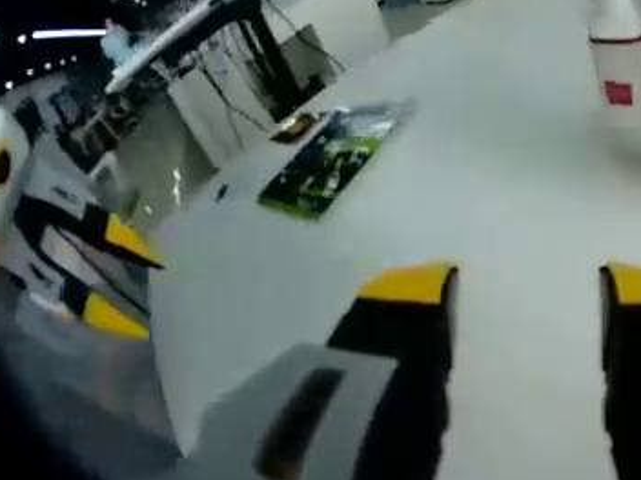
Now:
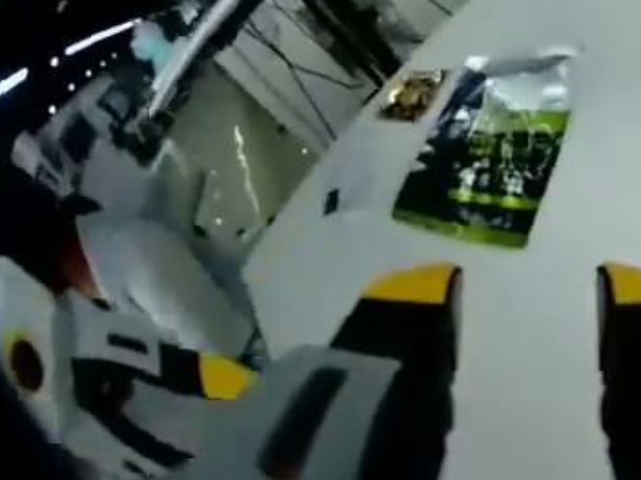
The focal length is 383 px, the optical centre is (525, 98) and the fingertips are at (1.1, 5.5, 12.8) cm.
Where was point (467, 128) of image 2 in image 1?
[321, 148]
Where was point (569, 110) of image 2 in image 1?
[384, 138]
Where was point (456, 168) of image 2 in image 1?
[305, 173]
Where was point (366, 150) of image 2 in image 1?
[255, 161]
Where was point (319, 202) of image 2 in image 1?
[214, 193]
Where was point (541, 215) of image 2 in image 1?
[337, 202]
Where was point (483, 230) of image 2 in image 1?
[305, 210]
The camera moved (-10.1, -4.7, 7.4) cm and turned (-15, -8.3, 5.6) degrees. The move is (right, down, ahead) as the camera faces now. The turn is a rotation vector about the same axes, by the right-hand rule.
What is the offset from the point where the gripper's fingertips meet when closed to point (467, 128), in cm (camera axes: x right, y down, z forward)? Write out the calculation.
Match in image 1: (321, 148)
Lens distortion: too large to triangulate
Depth ≈ 28.3 cm
Right of the camera = (x − centre x) × depth / focal length = (467 − 525) × 28.3 / 383 = -4.3 cm
Down from the camera = (y − centre y) × depth / focal length = (128 − 98) × 28.3 / 383 = 2.2 cm
Offset = (right, down, depth) − fingertips = (-4.3, 2.2, 28.3) − (1.1, 5.5, 12.8) = (-5.4, -3.3, 15.5) cm
Would closing now pinch that exact spot? no
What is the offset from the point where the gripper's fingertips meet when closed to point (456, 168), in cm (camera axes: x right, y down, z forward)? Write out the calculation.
Match in image 1: (305, 173)
Lens distortion: too large to triangulate
Depth ≈ 25.9 cm
Right of the camera = (x − centre x) × depth / focal length = (456 − 525) × 25.9 / 383 = -4.7 cm
Down from the camera = (y − centre y) × depth / focal length = (168 − 98) × 25.9 / 383 = 4.7 cm
Offset = (right, down, depth) − fingertips = (-4.7, 4.7, 25.9) − (1.1, 5.5, 12.8) = (-5.8, -0.8, 13.1) cm
Would closing now pinch that exact spot? no
